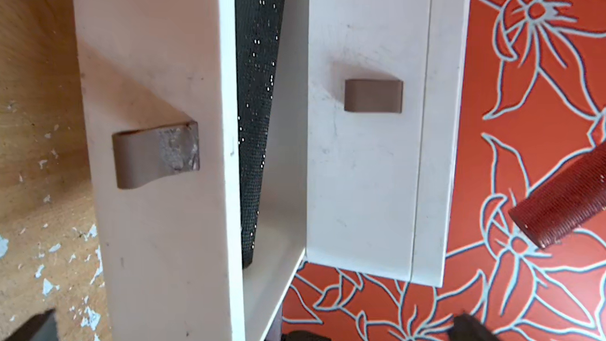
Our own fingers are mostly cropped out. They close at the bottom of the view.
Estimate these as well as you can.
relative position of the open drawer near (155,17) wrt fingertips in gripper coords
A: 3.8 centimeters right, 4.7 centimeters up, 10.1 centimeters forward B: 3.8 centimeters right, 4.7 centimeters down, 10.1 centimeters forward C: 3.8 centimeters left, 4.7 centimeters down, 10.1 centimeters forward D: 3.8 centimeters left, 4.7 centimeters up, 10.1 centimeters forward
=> D
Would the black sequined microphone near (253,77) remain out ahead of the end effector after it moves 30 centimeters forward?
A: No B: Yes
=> A
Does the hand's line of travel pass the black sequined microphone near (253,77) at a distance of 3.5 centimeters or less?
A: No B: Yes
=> B
